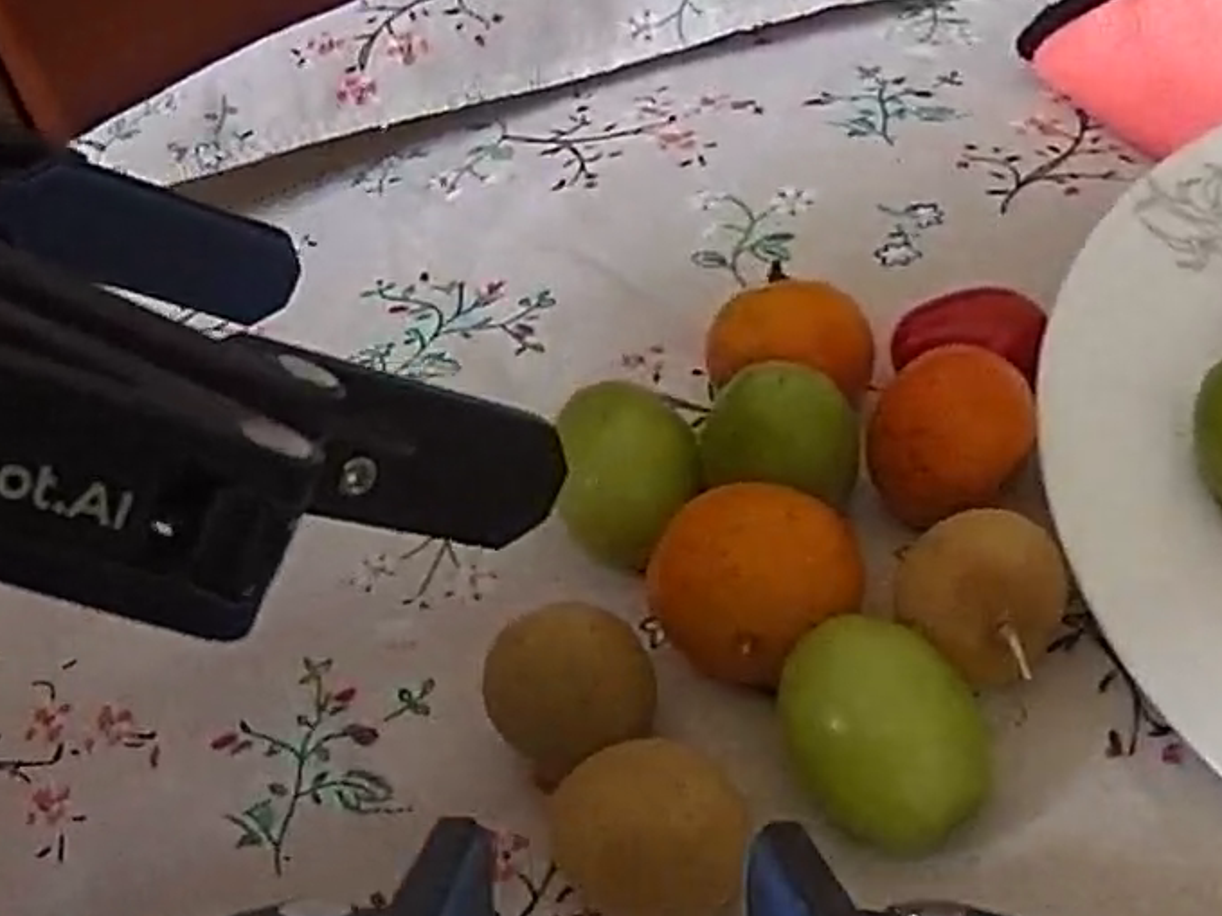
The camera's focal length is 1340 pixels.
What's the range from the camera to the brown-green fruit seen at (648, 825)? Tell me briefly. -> Roughly 7.2 inches.
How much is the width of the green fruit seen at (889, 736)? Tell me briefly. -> Looks like 1.4 inches.
